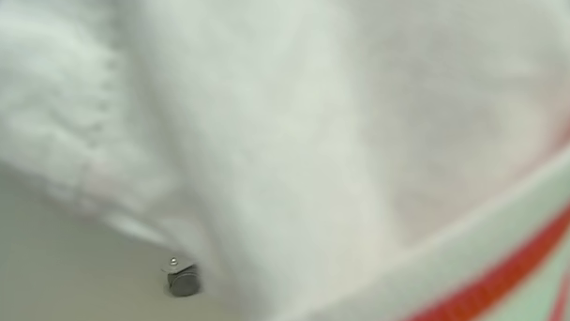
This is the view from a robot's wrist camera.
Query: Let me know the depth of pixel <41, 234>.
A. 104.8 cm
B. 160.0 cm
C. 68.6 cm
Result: A
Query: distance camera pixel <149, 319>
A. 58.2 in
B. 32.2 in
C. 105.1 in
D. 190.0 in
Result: B
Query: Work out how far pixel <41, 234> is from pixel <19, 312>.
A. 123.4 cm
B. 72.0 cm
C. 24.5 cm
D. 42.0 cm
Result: C
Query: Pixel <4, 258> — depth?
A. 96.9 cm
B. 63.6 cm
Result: A
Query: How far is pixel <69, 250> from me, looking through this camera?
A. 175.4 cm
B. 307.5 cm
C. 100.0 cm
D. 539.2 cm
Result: C
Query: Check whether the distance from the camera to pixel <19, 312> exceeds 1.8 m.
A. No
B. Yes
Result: A
